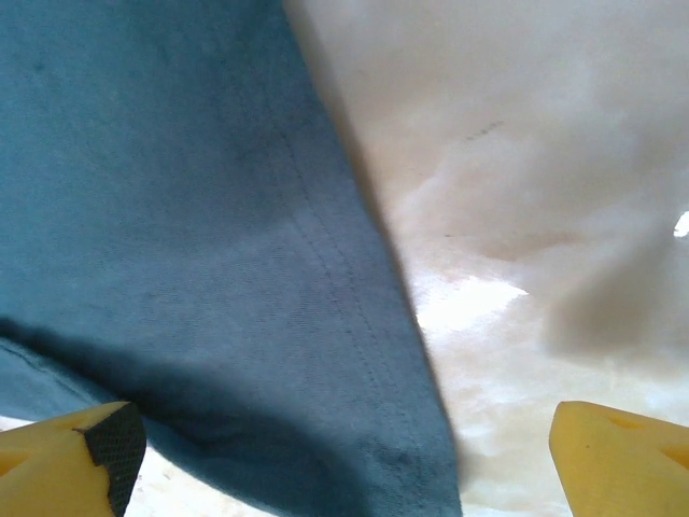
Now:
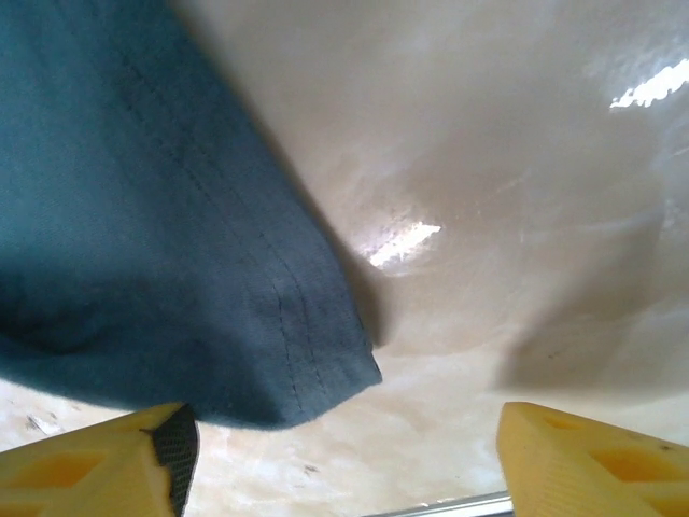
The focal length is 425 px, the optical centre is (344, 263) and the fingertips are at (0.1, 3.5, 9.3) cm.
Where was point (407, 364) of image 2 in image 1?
[476, 509]
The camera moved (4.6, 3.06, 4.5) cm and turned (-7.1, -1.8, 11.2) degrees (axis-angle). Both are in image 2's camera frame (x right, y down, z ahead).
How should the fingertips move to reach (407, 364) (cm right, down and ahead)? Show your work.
Same point in image 1: (476, 509)
Lens distortion: small
Without the rotation = (476, 509) rotated by (7.1, 1.8, -11.2) degrees = (521, 416)
Parallax in x = 521 - 407 = 114 px
Pixels from centre = 521 - 344 = 177 px
Depth = (focal length * move right - pixels from centre * move ahead) / parallax = (425 * 4.6 - 177 * 4.5) / 114 = (1955 - 796.5) / 114 = 1158.5 / 114 = 10.2 cm
Right of the camera = (x - centre x) * depth / focal length = (407 - 344) * 10.2 / 425 = 1.5 cm
Down from the camera = (y - centre y) * depth / focal length = (364 - 263) * 10.2 / 425 = 2.4 cm
Offset = (right, down, depth) - fingertips = (1.5, 2.4, 10.2) - (0.1, 3.5, 9.3) = (1.4, -1.1, 0.9) cm
Between the fingers? maybe
